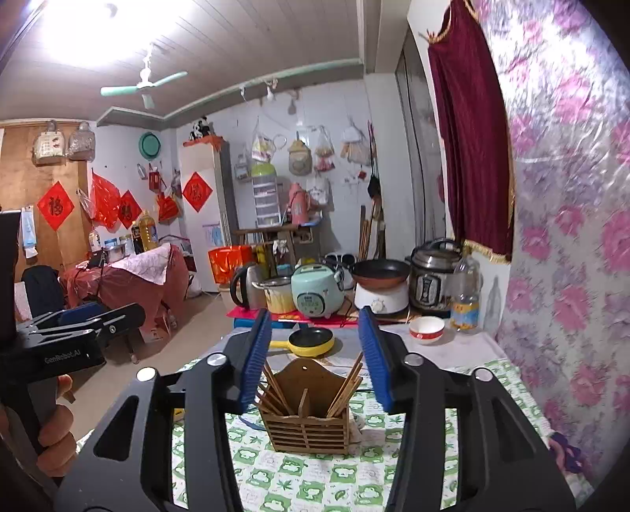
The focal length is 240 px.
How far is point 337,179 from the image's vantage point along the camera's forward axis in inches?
94.65

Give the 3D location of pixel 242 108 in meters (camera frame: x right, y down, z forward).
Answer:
(-0.850, -1.680, 2.398)

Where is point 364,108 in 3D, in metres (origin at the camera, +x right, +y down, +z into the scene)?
(0.505, -1.468, 2.142)

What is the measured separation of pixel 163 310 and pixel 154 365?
22.11 inches

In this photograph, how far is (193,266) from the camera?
2.729 meters

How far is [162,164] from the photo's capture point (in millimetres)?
2592

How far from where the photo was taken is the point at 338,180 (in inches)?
94.68

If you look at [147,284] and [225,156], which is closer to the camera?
[147,284]

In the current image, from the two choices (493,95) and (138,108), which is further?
(138,108)

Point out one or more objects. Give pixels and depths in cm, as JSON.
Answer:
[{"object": "holder", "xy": [307, 410], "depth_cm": 34.1}]

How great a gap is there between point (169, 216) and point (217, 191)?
3.003ft

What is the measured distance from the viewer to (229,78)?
1.757m

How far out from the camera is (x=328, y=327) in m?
0.948

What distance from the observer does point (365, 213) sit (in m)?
2.434

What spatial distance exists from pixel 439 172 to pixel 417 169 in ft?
0.781

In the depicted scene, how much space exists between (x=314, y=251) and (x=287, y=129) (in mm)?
1353

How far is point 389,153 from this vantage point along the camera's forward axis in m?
2.070
